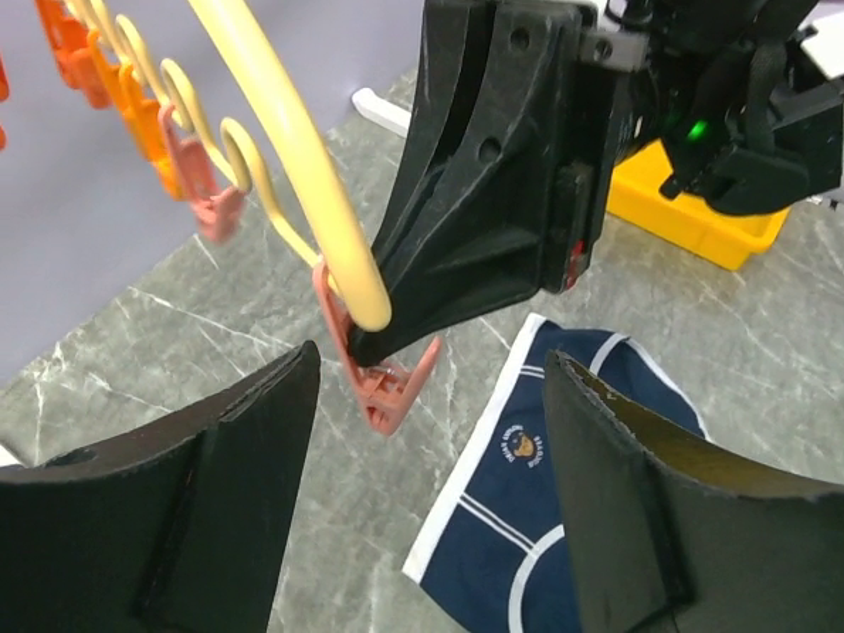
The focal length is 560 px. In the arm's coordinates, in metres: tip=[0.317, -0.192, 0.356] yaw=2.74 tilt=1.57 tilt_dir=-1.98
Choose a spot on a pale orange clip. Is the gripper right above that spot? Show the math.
Pale orange clip: pixel (386, 388)
Where the gripper would land: (444, 608)
Gap right in the picture ≈ -0.016 m
Gap up in the picture ≈ 0.012 m
Picture right, in the arm's axes = (cos(yaw), sin(yaw)) = (cos(2.74), sin(2.74)) = (-0.920, 0.391)
Picture up, in the arm's axes = (-sin(yaw), cos(yaw)) = (-0.391, -0.920)
Move = gap right × picture right + gap up × picture up = -0.016 × (-0.920, 0.391) + 0.012 × (-0.391, -0.920) = (0.010, -0.017) m
Goal = tip + move = (0.317, -0.192) + (0.010, -0.017) = (0.327, -0.209) m
Distance to move = √(0.010² + (-0.017)²) = 0.01972 m
Lined up (within 0.02 m)? 0.01972 < 0.02, so yes
